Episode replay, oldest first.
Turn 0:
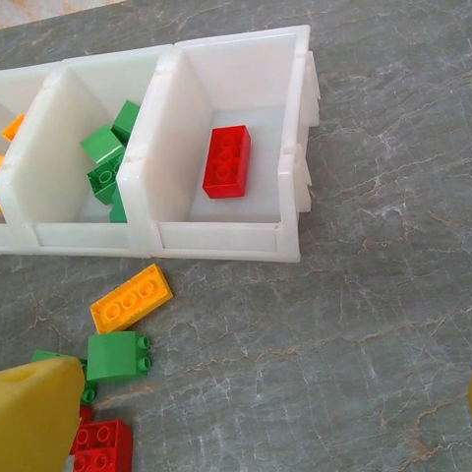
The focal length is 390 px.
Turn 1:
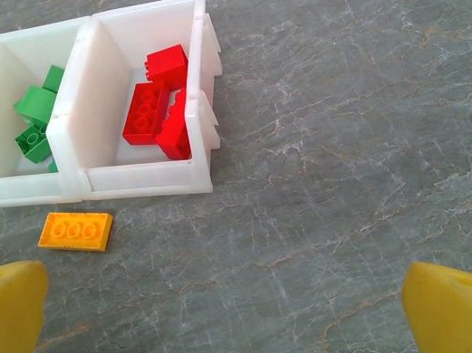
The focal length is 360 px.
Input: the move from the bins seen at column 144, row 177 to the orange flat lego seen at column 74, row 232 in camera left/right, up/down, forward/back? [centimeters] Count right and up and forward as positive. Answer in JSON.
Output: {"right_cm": -7.0, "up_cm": -5.2, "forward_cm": 3.0}
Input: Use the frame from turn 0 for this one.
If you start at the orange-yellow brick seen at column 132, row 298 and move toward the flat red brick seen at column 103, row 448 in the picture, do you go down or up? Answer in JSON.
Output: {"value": "down"}
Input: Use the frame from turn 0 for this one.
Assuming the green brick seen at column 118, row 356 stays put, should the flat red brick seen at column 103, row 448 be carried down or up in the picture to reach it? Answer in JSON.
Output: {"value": "up"}
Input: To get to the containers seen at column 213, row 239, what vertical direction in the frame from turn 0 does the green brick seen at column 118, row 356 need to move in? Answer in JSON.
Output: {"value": "up"}
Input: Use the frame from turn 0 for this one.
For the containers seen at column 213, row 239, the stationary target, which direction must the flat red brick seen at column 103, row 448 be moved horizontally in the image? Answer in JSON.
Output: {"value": "right"}
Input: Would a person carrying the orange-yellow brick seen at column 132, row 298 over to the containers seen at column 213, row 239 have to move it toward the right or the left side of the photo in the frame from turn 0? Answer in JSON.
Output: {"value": "right"}
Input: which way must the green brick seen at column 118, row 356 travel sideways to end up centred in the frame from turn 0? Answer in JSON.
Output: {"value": "right"}
